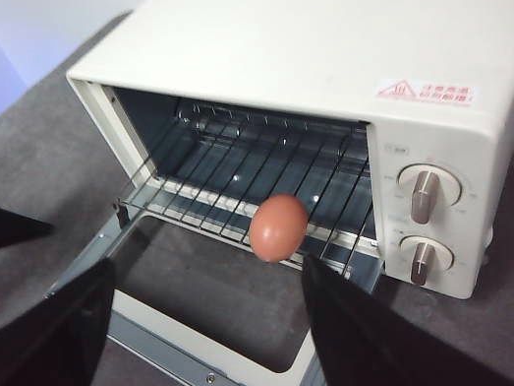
For a straight-on approach to the oven near <257, 81>, what lateral and vertical repositioning does the gripper need first? Reply in plain English. The end effector points straight at the oven near <257, 81> after shifting 36 millimeters to the right and 11 millimeters up.
Is the gap between the fingertips and the egg near <276, 231> smaller than 160 millimeters? No.
Give the along-axis distance from the fingertip plane to the oven near <257, 81>. Reply in plain English. The approach depth from the fingertips to the oven near <257, 81> is about 221 millimeters.
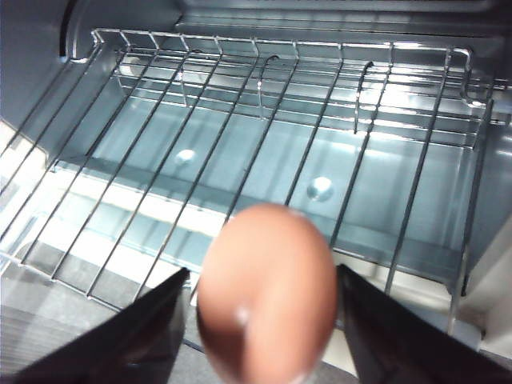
Is the gap between the fingertips and the egg near <267, 286> smaller than 60 millimeters? Yes.
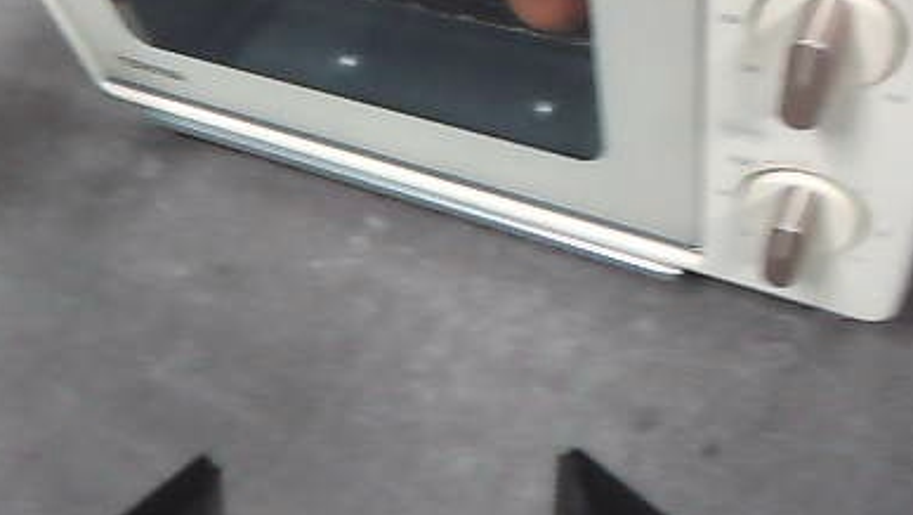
Is the gap between the fingertips and the egg near <548, 1> smaller than 95 millimeters? No.
